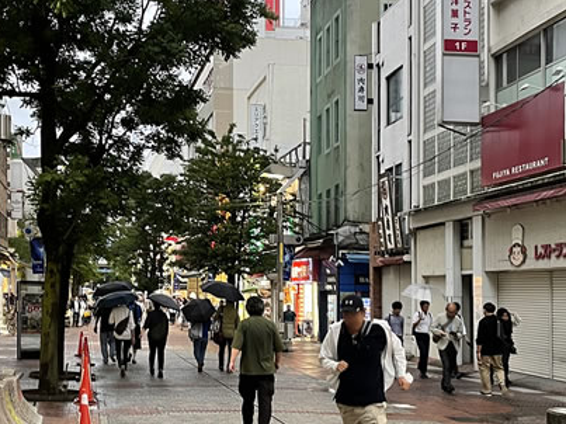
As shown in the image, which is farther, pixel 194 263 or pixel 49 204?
pixel 194 263

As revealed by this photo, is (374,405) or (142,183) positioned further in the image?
(142,183)

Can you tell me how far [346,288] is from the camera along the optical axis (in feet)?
137

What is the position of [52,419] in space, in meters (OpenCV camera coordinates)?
(-3.30, 2.97, 15.86)

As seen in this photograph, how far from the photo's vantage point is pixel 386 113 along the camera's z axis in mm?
36640

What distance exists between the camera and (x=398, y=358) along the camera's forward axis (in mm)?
9635

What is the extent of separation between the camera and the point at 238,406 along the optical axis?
58.0 ft

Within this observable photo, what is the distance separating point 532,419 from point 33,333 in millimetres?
21192

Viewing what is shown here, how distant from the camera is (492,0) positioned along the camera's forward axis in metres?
27.1

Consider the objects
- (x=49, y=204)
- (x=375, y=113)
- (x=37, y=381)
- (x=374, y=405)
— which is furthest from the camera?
(x=375, y=113)

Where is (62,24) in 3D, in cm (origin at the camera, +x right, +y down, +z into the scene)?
(-385, -327, 1929)

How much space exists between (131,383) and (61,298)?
9.13 feet

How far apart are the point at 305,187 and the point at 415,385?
2827 cm

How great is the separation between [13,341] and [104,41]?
971 inches

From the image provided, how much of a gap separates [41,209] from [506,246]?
1163 centimetres

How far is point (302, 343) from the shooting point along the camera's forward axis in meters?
41.9

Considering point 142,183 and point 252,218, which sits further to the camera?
point 252,218

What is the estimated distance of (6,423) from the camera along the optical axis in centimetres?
770

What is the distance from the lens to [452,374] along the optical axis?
21.8 m

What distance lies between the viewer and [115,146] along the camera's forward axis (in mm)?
21173

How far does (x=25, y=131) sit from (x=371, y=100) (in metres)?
18.8

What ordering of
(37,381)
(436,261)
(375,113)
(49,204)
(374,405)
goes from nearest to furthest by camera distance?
1. (374,405)
2. (49,204)
3. (37,381)
4. (436,261)
5. (375,113)

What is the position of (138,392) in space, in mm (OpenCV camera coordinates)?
(-2642, 3295, 20294)
